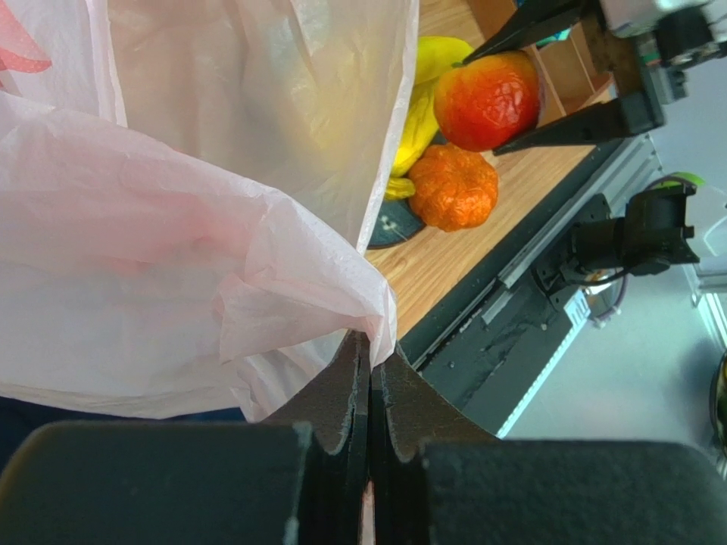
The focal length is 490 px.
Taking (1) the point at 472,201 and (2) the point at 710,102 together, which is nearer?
(1) the point at 472,201

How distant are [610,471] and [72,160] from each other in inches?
6.49

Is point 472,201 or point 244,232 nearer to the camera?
point 244,232

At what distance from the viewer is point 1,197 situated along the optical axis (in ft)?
0.527

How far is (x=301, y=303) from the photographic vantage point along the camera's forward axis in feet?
0.419

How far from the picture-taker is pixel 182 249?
0.516 feet

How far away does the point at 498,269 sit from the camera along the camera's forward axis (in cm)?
55.6

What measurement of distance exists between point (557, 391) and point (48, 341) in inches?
21.28

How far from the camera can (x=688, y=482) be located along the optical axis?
32 millimetres

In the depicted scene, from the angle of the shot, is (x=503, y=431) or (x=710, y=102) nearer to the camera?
(x=503, y=431)

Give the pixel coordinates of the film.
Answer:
(109, 228)

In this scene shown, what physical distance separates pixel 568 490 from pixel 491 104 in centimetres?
32.2

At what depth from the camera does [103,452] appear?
34 millimetres

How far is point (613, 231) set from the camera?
22.40 inches

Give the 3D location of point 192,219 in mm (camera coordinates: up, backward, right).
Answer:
(16, -148, -51)

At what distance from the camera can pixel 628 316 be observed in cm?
69.1

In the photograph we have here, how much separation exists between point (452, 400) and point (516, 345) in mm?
114

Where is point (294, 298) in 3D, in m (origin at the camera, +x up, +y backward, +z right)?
(-0.007, -0.128, -0.018)
